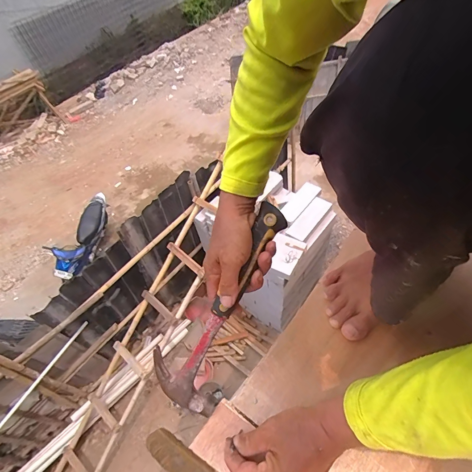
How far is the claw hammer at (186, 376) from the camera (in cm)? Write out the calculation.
Edge pixels: (265, 200), (185, 409)
Physical size parallel to the image plane: about 28.4 cm
Apparent size = sqrt((265 - 185)^2 + (409 - 200)^2) = 224 px
Focal length: about 320 px
Depth = focal length * physical size / apparent size = 320 * 28.4 / 224 = 40.6 cm
